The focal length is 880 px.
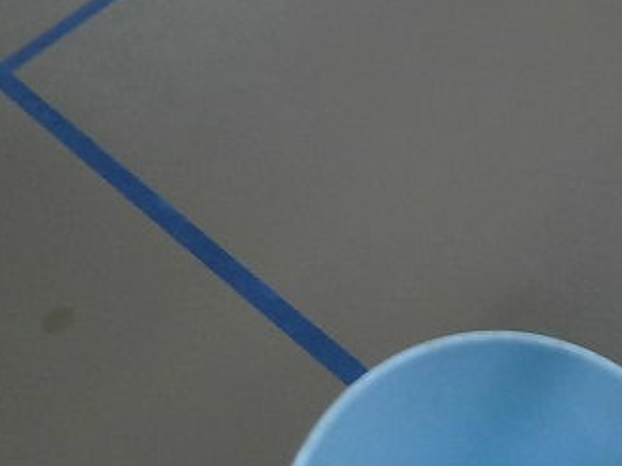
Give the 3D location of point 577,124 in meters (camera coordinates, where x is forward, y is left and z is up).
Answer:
(0.380, -0.119, 0.048)

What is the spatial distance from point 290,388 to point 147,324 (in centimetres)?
6.6

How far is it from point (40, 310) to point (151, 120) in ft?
0.333

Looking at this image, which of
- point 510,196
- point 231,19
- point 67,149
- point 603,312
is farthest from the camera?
point 231,19

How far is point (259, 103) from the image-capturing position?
0.414m

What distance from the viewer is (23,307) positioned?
0.373 metres

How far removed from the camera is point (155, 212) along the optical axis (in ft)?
1.278

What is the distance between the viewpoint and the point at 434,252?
35.8 centimetres

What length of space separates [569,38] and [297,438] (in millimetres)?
227

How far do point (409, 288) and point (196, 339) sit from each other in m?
0.086

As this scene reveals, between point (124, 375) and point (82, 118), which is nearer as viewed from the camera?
point (124, 375)

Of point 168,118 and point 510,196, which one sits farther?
point 168,118

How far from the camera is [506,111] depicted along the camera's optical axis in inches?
15.35

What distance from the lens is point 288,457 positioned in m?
0.323

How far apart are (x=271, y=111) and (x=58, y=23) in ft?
0.431

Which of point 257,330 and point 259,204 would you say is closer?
point 257,330

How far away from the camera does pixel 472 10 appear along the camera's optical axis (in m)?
0.426

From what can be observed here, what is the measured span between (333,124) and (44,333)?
0.150 meters

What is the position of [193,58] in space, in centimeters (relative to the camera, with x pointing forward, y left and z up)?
(43.6, 5.7, 8.6)

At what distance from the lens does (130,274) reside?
0.374 metres

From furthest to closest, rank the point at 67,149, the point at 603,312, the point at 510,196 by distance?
1. the point at 67,149
2. the point at 510,196
3. the point at 603,312

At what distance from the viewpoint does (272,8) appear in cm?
44.6

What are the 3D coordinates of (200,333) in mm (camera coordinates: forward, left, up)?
(355, 43, -39)
